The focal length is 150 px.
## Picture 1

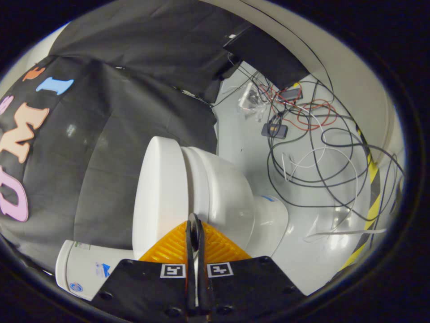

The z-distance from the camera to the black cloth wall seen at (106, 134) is 20.9 inches.
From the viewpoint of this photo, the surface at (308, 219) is 10.6 inches away.
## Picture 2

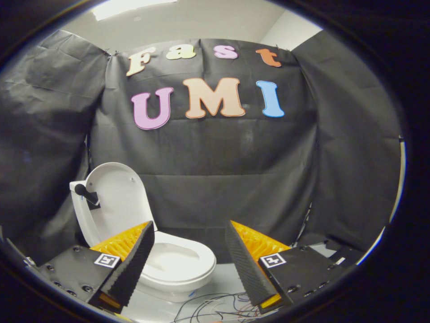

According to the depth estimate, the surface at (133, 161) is 31.1 inches from the camera.
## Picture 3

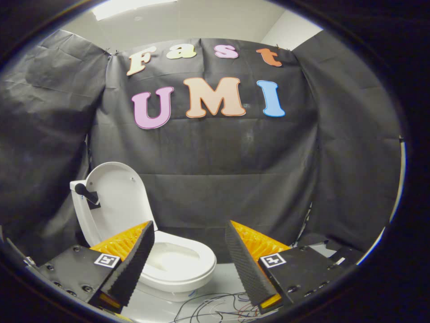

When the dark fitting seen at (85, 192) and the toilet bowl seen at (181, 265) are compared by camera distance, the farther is the toilet bowl.
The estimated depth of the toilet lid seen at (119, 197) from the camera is 19.6 inches.
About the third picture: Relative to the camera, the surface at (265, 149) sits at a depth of 30.9 inches.
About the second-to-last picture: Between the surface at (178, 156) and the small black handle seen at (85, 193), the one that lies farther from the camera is the surface at (178, 156).
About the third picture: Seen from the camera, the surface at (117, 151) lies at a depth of 30.8 inches.
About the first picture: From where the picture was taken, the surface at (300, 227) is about 10.9 inches away.
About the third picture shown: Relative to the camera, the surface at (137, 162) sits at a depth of 31.1 inches.
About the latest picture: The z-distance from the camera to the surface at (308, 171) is 31.0 inches.
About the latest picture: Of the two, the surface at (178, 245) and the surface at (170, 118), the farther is the surface at (170, 118).
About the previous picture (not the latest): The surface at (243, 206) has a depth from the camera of 31.1 inches.
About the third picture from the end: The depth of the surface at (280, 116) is 17.0 inches.
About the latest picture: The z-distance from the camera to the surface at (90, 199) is 13.1 inches.
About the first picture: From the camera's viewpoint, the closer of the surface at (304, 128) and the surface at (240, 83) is the surface at (304, 128).
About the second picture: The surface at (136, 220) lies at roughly 22.2 inches from the camera.
